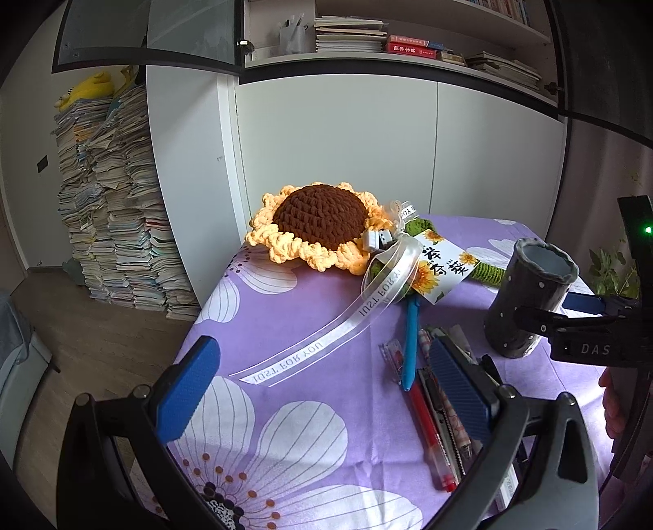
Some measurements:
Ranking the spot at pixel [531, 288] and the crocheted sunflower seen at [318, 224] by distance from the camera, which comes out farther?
crocheted sunflower seen at [318, 224]

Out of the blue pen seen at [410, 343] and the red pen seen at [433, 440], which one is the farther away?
blue pen

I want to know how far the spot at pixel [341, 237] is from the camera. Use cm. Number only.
30.2

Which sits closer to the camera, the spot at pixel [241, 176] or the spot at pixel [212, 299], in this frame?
spot at pixel [212, 299]

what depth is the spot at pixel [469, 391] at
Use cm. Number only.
7.0

